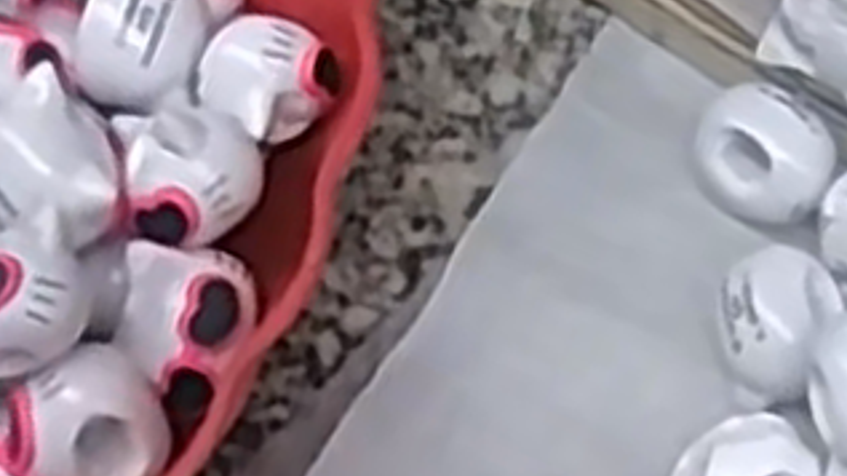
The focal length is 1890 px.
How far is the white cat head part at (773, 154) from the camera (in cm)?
33.0
